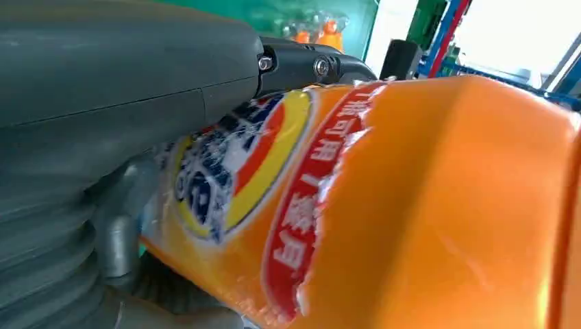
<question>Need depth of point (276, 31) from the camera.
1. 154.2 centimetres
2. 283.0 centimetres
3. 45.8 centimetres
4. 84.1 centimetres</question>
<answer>3.</answer>
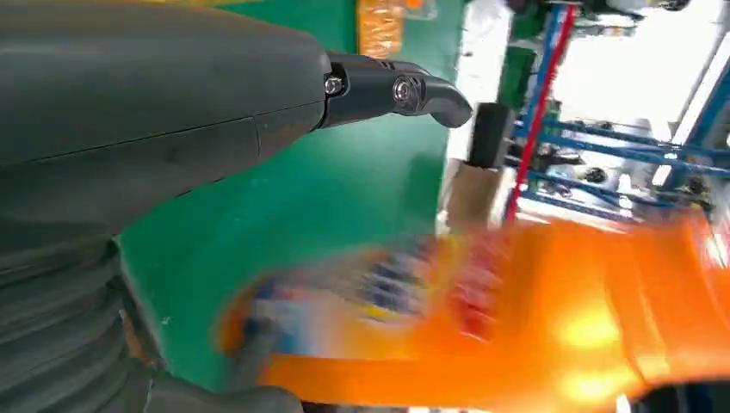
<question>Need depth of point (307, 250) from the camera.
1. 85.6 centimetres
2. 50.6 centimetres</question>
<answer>2.</answer>
